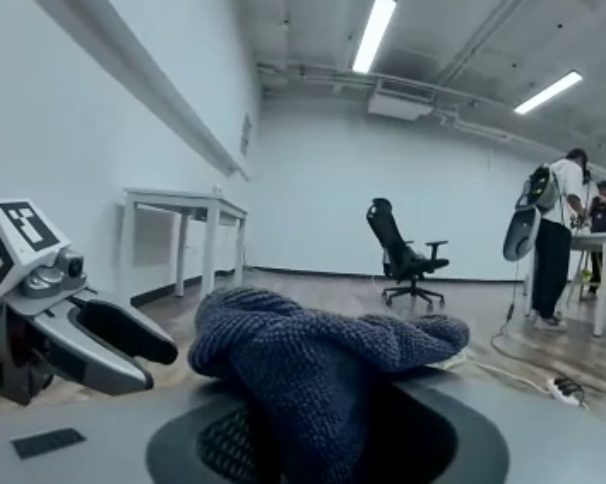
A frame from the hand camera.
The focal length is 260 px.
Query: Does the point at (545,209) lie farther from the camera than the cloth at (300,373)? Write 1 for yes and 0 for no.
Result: 1
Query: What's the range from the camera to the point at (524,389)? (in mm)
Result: Somewhere near 755 millimeters.
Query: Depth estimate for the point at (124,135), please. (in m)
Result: About 1.309 meters.
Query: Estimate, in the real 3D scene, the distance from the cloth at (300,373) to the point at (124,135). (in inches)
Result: Approximately 68.8 inches.
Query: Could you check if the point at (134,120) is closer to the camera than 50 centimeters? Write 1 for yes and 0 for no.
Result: 0
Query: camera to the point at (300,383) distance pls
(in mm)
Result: Around 67 millimeters.
